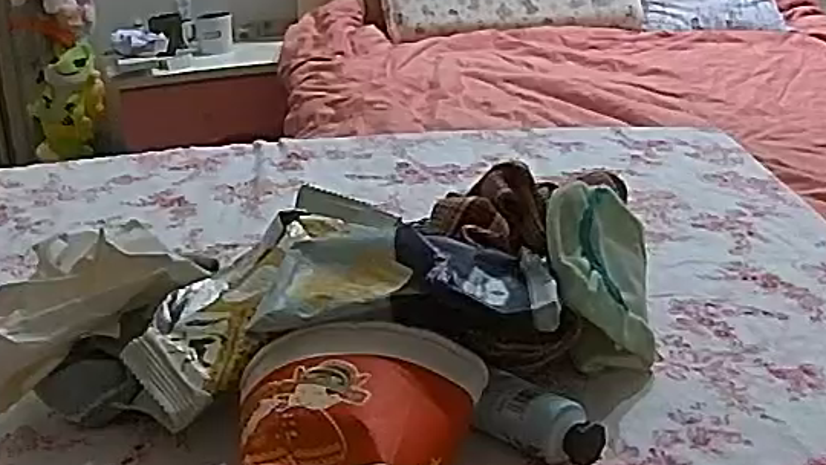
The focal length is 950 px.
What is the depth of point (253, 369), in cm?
34.8
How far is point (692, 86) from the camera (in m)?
1.839
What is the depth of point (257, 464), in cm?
30.4
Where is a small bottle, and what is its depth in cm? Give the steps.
Pixel: (520, 415)
Endpoints: (481, 397), (603, 450)
Size in the image = √((603 − 481)² + (450 − 397)²) = 133 px
True size ≈ 5.0 cm
Depth = focal length × true size / size in the image = 950 × 5.0 / 133 = 35.7 cm
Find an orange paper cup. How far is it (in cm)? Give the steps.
Pixel: (351, 421)
Endpoints: (240, 442), (459, 442)
Size in the image = 459 − 240 = 219 px
True size ≈ 7.4 cm
Depth = focal length × true size / size in the image = 950 × 7.4 / 219 = 32.1 cm
